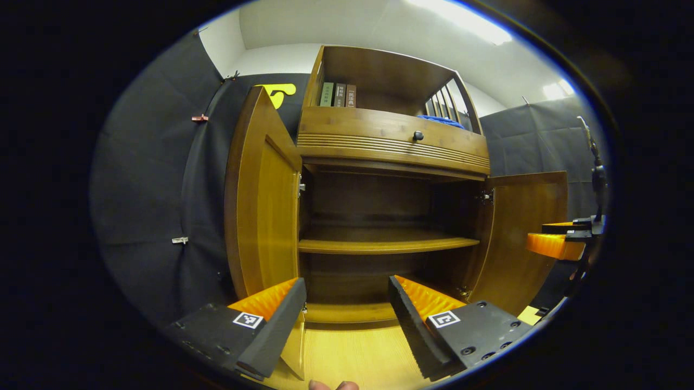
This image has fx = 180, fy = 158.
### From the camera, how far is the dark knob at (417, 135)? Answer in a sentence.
The z-distance from the camera to the dark knob at (417, 135) is 0.373 m.

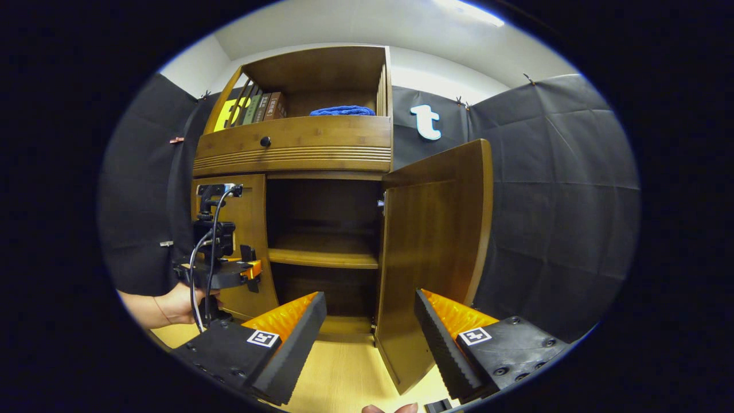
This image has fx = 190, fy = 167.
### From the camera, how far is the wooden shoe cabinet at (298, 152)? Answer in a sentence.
The z-distance from the camera to the wooden shoe cabinet at (298, 152) is 0.350 m.

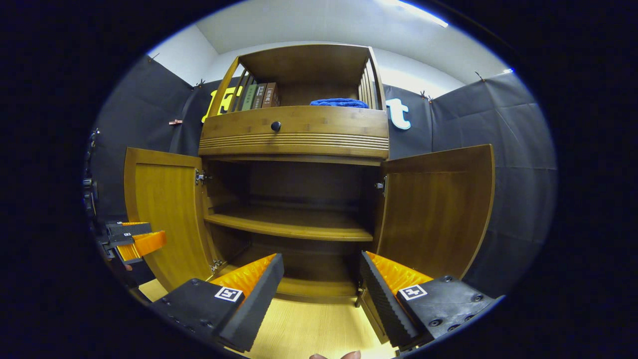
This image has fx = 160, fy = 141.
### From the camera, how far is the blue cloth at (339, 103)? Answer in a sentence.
The z-distance from the camera to the blue cloth at (339, 103) is 0.448 m.

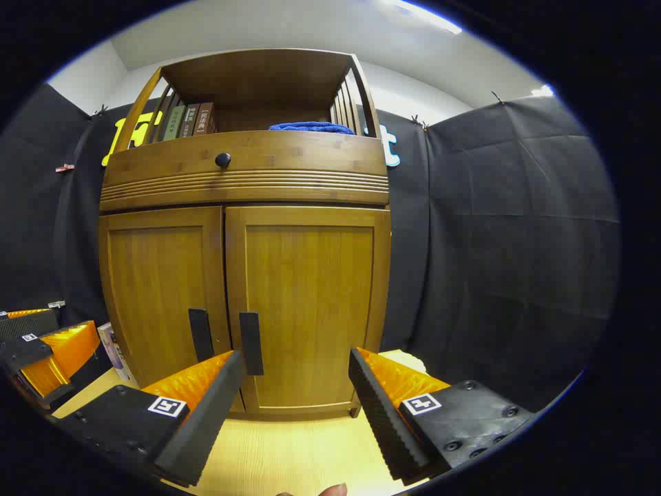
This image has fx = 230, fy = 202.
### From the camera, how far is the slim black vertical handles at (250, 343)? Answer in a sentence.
The z-distance from the camera to the slim black vertical handles at (250, 343) is 0.315 m.

